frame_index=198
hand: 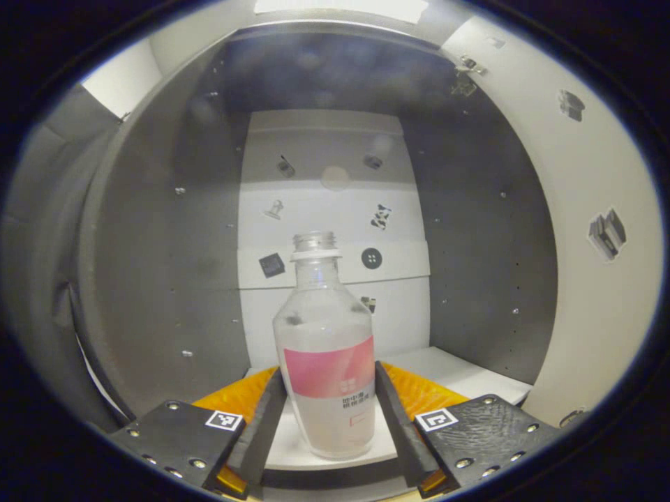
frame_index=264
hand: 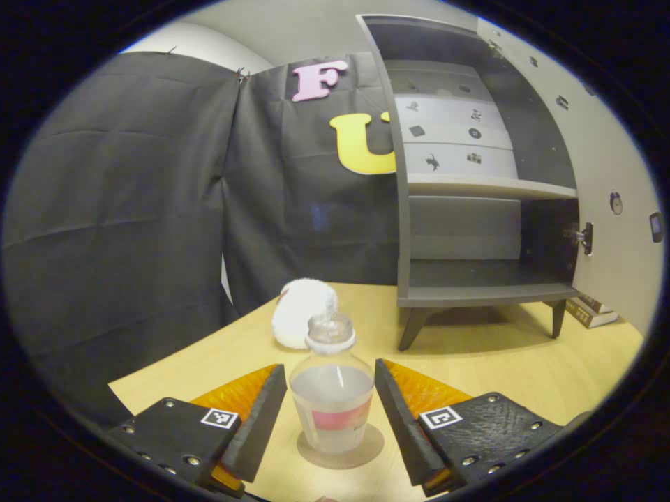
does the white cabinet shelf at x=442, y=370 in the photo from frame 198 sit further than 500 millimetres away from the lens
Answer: No
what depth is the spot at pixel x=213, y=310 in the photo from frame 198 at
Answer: 243 millimetres from the camera.
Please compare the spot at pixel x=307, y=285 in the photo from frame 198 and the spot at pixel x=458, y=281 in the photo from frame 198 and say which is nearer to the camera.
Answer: The spot at pixel x=307, y=285 in the photo from frame 198 is the nearer one.
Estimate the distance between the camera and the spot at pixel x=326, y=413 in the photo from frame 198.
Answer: It's 95 millimetres away.
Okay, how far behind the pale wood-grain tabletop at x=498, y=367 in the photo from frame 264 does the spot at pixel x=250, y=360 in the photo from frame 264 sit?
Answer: 110 millimetres more distance.
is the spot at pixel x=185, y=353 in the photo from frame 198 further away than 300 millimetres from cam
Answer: No
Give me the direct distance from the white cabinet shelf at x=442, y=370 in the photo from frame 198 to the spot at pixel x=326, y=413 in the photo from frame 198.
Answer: Around 296 millimetres.
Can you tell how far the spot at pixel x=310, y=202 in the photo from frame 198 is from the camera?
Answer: The camera is 433 millimetres from the spot at pixel x=310, y=202 in the photo from frame 198.
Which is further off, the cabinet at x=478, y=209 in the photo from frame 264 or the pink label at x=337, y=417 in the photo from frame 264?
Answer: The more distant is the cabinet.
